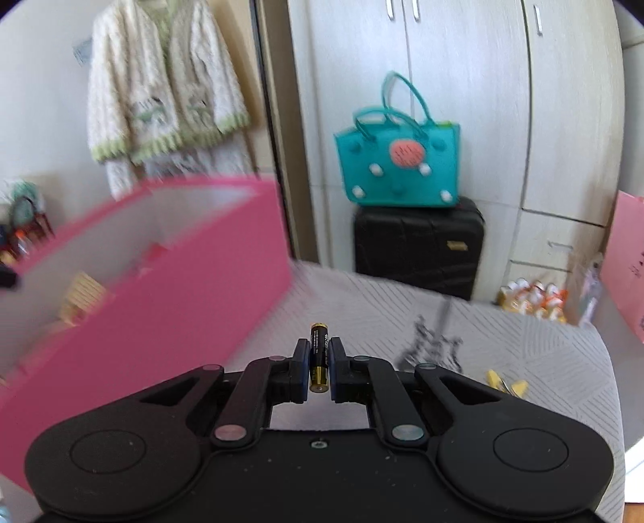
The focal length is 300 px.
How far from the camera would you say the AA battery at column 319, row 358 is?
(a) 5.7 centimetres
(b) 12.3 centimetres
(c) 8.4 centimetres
(b) 12.3 centimetres
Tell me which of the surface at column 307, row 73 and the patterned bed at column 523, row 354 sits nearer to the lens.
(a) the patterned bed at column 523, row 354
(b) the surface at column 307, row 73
(a) the patterned bed at column 523, row 354
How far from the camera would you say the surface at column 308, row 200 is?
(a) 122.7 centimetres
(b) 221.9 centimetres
(a) 122.7 centimetres
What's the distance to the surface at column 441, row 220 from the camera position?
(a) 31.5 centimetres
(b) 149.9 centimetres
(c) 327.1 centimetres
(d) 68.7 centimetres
(d) 68.7 centimetres
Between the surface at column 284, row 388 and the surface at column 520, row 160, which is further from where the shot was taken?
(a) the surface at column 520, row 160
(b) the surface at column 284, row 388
(a) the surface at column 520, row 160
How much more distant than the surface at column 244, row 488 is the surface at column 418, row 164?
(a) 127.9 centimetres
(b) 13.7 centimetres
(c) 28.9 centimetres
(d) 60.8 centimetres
(d) 60.8 centimetres
